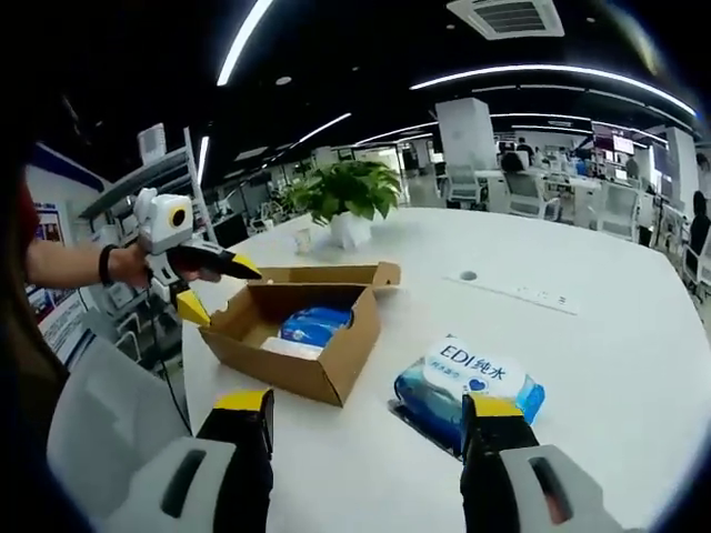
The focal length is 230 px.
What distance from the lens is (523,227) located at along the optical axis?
0.691 metres

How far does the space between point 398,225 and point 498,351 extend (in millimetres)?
743

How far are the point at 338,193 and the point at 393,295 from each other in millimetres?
399

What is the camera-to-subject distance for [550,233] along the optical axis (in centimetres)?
59.5

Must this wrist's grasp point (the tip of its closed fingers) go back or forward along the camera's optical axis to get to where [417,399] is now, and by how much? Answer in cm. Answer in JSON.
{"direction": "forward", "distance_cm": 8.9}

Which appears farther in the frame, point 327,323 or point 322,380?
point 327,323

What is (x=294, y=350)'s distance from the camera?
11.27 inches

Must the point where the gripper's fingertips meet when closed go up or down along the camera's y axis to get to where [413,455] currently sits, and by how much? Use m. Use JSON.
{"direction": "down", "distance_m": 0.117}

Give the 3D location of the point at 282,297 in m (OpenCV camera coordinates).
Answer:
(-0.163, 0.020, 0.433)

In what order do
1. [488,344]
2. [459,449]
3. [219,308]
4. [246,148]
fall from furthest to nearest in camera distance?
[246,148] → [219,308] → [488,344] → [459,449]

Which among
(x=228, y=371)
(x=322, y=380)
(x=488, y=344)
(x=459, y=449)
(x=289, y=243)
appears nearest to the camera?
(x=459, y=449)

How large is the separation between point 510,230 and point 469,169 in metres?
2.763

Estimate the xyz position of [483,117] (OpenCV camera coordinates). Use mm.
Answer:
(2788, -4076, 4033)

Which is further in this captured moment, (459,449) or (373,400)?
(373,400)

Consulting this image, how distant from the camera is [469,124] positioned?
4.115 m

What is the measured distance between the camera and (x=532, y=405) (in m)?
0.159

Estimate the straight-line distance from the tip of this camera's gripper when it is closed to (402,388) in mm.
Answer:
118

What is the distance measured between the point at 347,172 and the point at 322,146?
557.3 cm

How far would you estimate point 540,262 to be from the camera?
0.460 metres

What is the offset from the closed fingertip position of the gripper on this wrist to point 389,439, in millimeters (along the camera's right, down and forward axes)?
(12, 110, 88)

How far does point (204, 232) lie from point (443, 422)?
250.5cm

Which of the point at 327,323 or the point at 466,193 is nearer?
the point at 327,323

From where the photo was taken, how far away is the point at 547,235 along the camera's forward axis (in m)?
0.589

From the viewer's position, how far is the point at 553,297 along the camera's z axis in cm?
34.3

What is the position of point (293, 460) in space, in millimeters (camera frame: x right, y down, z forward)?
(-84, 197, 204)

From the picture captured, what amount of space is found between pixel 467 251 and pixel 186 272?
62.6 centimetres

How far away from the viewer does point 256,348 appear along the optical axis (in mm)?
268
